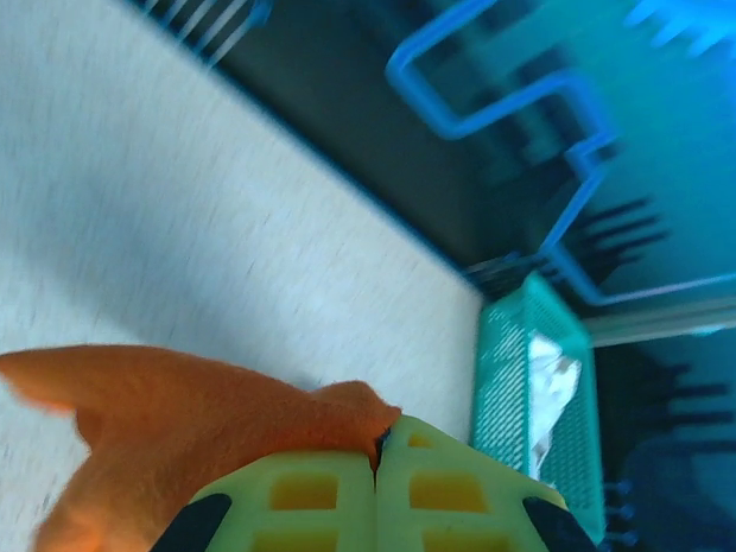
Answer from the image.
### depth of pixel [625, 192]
The camera sees pixel [625, 192] at a depth of 0.58 m.

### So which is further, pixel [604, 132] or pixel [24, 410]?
Of pixel [604, 132] and pixel [24, 410], the more distant from the viewpoint is pixel [604, 132].

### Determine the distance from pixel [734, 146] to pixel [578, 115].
Pixel [578, 115] lies at a distance from pixel [734, 146] of about 0.18 m.

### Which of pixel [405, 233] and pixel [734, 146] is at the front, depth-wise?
In this photo, of pixel [405, 233] and pixel [734, 146], the one closer to the camera is pixel [734, 146].

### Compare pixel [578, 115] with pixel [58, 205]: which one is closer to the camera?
Measured from the camera, the closer of pixel [578, 115] and pixel [58, 205] is pixel [58, 205].

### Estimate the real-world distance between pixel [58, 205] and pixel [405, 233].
A straight line from pixel [58, 205] to pixel [405, 233] would be 0.45 m long.

